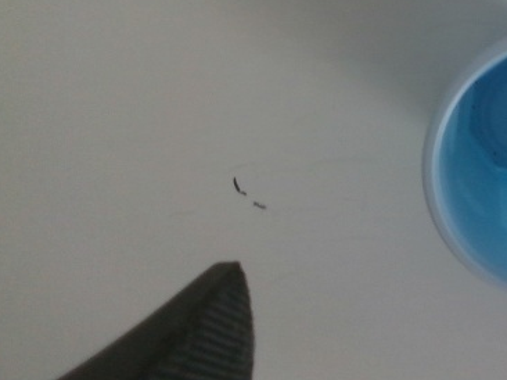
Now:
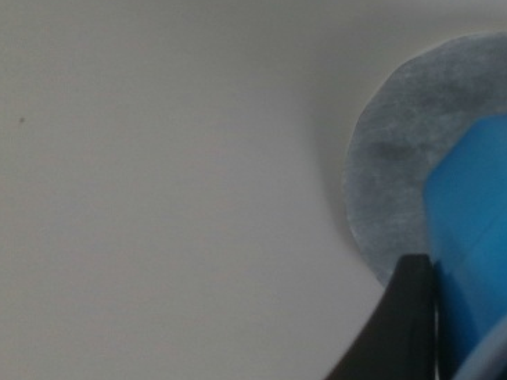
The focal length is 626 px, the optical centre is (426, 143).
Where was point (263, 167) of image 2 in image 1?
out of view
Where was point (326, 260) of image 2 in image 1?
out of view
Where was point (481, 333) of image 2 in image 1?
on the gripper
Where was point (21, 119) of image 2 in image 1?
out of view
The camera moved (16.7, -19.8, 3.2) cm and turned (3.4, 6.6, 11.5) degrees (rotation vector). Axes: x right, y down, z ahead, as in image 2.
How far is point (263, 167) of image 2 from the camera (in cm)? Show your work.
Match in image 1: out of view, so can't triangulate
Depth ≈ 19.1 cm
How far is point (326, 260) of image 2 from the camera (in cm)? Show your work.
Match in image 1: out of view, so can't triangulate
Depth ≈ 19.6 cm
